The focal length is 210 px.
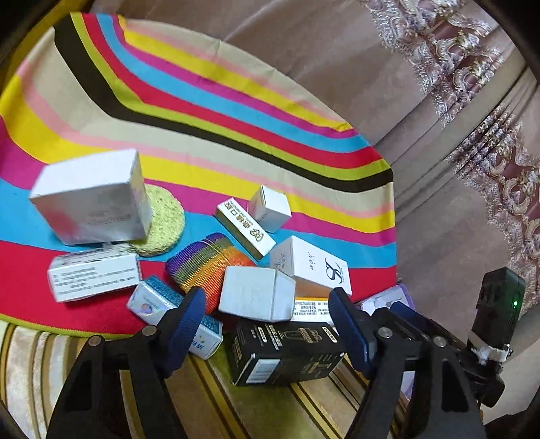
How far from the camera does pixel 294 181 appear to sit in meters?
0.426

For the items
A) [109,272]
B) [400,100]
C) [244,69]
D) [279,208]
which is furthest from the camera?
[400,100]

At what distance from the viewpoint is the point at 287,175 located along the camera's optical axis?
42.3 cm

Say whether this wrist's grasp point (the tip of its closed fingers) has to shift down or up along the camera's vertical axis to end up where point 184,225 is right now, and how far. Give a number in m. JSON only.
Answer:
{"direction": "up", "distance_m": 0.042}

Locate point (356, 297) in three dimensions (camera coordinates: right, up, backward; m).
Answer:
(0.155, -0.111, -0.323)

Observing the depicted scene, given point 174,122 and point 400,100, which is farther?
point 400,100

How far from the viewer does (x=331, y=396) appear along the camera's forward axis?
0.132 metres

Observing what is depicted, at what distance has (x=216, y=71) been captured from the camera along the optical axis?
1.336 feet

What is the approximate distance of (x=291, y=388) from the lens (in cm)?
13.0

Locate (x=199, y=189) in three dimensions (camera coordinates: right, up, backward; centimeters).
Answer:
(-8.5, 5.6, -25.4)

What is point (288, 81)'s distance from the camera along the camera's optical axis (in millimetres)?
517

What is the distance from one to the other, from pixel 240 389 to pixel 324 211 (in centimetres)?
37.8

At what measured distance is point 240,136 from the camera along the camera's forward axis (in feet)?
1.342

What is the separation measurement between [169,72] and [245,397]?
580 mm

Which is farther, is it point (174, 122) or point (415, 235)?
point (415, 235)

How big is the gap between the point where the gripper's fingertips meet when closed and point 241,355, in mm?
48

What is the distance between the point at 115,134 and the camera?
0.211 m

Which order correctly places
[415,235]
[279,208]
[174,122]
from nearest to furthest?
[279,208] → [174,122] → [415,235]

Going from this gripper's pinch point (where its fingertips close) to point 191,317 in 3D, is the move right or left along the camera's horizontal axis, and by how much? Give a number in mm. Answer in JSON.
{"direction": "left", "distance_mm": 34}

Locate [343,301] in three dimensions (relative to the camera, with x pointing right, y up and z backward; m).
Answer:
(0.037, -0.033, -0.091)

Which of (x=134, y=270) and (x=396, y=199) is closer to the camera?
(x=134, y=270)

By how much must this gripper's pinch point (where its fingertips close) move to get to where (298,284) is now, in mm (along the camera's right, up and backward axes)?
(27, -8, -38)

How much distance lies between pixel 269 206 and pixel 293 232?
0.087 metres

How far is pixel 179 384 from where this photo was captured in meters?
0.099

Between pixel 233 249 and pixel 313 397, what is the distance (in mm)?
150

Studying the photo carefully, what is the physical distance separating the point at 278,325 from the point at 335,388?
0.298 ft

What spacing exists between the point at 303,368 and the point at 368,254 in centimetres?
39.3
